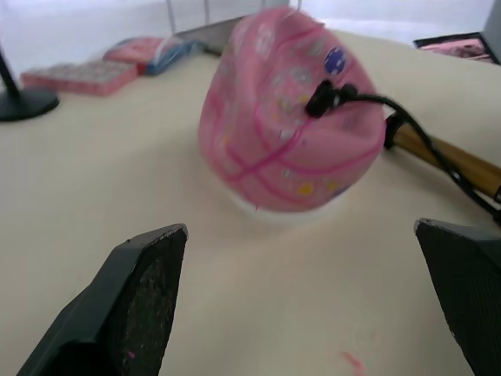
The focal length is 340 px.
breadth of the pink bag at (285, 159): 12.3 centimetres
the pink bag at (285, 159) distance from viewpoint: 20.7 centimetres
